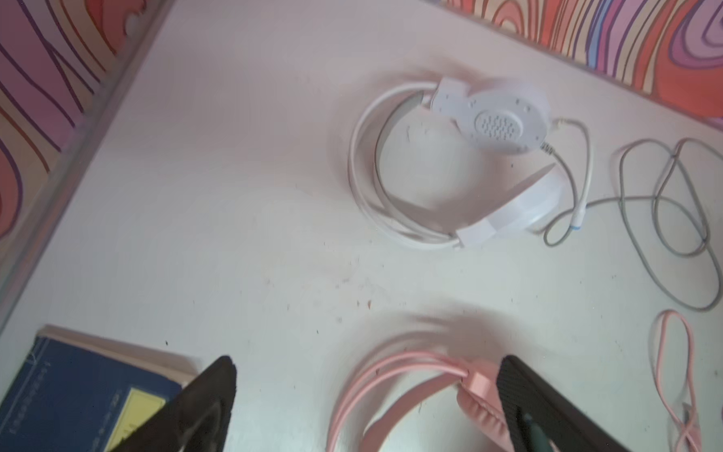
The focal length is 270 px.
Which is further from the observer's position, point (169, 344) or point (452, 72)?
point (452, 72)

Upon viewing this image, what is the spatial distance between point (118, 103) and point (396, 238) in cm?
32.7

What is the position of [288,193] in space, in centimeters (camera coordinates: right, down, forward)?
(-8.0, -3.4, 30.2)

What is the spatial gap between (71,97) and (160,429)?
1.318 ft

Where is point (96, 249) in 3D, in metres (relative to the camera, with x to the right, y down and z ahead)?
(-0.248, 0.020, 0.260)

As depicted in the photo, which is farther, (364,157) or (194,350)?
(364,157)

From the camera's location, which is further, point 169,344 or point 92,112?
point 92,112

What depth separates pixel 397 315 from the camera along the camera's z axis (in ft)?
0.982

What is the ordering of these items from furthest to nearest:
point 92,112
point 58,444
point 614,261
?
point 614,261 → point 92,112 → point 58,444

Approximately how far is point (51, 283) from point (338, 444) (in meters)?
0.295

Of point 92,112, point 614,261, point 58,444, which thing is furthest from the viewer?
point 614,261

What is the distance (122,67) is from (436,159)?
1.298ft

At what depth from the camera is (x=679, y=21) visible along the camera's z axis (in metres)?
0.370

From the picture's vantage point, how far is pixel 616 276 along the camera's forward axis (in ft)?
1.187

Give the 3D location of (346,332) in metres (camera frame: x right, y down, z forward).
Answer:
(-0.016, 0.104, 0.286)

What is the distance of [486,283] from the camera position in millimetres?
325

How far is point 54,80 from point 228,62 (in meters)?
0.170

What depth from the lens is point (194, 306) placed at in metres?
0.266

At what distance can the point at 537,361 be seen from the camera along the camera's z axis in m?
0.318

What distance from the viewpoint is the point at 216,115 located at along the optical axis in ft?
0.994

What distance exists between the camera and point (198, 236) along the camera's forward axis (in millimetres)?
277

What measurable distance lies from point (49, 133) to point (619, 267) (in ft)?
2.311

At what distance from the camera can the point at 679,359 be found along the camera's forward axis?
0.355 metres
